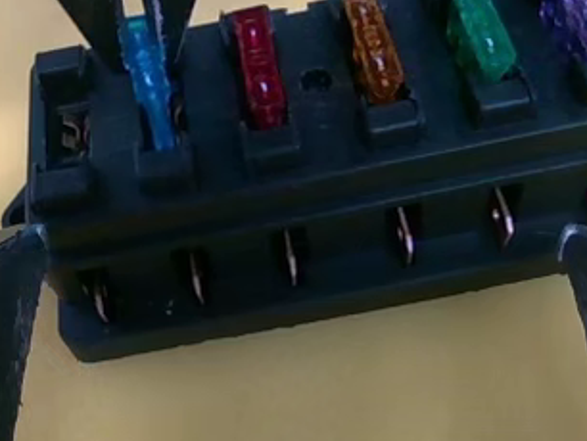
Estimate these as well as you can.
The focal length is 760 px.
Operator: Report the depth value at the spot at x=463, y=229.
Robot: The photo places the spot at x=463, y=229 at a depth of 12.9 centimetres.
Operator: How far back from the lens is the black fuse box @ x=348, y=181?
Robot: The distance from the camera to the black fuse box @ x=348, y=181 is 11.6 centimetres.
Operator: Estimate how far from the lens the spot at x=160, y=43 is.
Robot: The scene depth at the spot at x=160, y=43 is 11.4 centimetres.
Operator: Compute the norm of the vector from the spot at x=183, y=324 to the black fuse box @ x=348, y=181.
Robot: The straight-line distance between the spot at x=183, y=324 and the black fuse box @ x=348, y=181 is 3.6 centimetres.
